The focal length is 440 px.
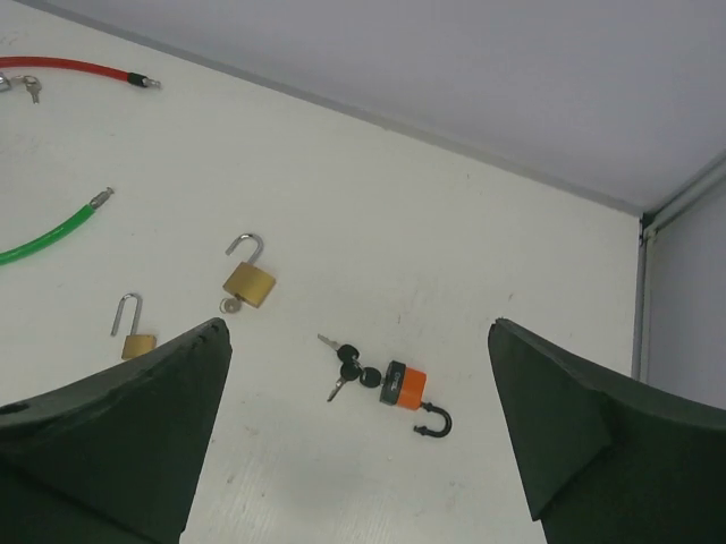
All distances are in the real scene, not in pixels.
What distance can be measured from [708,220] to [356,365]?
49.3 centimetres

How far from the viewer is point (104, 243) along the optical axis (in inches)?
21.06

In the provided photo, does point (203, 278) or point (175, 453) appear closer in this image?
point (175, 453)

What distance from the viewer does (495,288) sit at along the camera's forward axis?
0.568 metres

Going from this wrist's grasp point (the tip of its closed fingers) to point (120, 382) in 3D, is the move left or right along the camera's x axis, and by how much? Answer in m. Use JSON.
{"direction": "left", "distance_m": 0.047}

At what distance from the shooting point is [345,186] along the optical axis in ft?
2.011

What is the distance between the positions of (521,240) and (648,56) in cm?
25.3

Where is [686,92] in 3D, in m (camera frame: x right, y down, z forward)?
(0.378, -0.215, 0.512)

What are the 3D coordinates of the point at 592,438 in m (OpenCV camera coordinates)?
(0.044, 0.031, 0.084)

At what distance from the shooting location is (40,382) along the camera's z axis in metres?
0.458

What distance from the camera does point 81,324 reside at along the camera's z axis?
0.488 m

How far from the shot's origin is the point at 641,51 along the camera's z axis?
0.492m

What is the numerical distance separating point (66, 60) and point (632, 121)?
0.807 meters

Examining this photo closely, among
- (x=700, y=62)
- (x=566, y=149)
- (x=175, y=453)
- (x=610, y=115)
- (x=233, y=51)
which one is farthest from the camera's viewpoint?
(x=233, y=51)

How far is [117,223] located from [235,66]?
12.92 inches

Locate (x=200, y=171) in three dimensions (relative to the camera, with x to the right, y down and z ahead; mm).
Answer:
(-223, -141, 597)

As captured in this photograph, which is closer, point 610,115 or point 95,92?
point 610,115

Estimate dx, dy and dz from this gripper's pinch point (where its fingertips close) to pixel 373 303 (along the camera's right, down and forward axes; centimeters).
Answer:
(1.2, 1.7, 39.1)

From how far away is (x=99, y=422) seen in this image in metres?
0.075

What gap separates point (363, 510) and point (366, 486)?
0.022 meters

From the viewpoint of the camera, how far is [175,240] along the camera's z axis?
0.547 metres

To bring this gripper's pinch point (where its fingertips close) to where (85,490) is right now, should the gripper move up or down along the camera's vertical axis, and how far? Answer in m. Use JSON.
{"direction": "down", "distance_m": 0.018}

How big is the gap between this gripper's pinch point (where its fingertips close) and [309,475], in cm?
35.7

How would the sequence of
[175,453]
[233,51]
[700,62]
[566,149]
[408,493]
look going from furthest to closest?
[233,51]
[566,149]
[700,62]
[408,493]
[175,453]

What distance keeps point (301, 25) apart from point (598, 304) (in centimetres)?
55.1

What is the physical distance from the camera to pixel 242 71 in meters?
0.698

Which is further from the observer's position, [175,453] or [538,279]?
[538,279]
